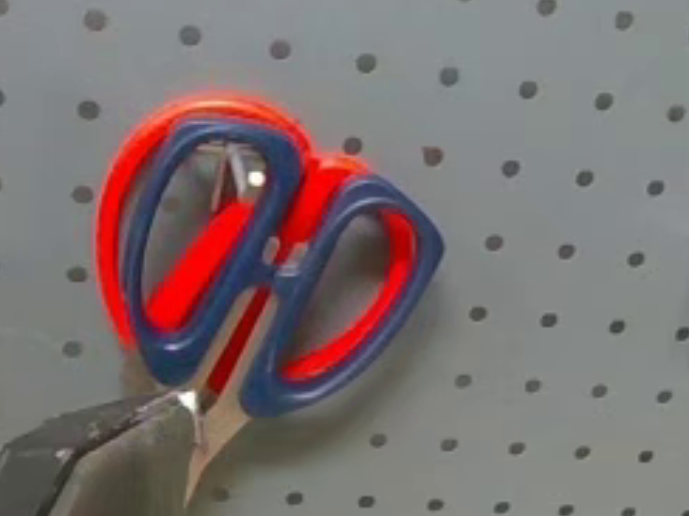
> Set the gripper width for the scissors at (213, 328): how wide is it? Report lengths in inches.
3.3 inches.
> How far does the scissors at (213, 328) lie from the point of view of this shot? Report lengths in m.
0.316 metres.
